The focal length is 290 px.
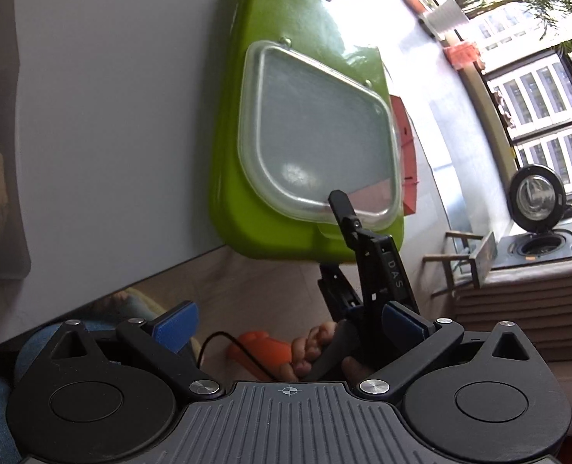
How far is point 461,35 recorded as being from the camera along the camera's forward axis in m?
1.800

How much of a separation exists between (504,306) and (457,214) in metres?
0.605

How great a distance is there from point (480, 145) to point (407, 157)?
5.776 feet

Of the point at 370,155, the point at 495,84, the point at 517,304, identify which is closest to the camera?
the point at 370,155

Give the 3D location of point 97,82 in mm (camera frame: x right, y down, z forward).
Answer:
(-145, -115, 166)

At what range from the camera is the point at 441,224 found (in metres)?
1.235

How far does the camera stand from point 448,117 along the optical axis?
1575 millimetres

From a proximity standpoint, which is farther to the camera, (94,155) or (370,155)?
(370,155)

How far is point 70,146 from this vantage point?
0.153 meters

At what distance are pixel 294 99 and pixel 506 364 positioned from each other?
0.784 ft

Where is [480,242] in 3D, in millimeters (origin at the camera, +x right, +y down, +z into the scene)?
(771, 41, 963)

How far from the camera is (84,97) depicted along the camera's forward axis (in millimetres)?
160

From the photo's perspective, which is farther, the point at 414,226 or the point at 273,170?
the point at 414,226

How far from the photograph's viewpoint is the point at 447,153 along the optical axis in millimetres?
1454

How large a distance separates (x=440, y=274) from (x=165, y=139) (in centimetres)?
123.6

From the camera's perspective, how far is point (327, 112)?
256mm

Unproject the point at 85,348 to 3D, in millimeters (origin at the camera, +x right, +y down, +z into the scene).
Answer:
(-62, 36, 68)

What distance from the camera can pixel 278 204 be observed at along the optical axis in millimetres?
219

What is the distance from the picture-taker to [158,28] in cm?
19.8

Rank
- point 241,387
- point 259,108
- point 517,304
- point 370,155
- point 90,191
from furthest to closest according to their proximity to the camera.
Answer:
point 517,304 → point 370,155 → point 259,108 → point 90,191 → point 241,387

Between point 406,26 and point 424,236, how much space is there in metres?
1.597

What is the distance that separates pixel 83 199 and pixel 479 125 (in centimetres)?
270.9

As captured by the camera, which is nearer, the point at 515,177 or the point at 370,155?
the point at 370,155
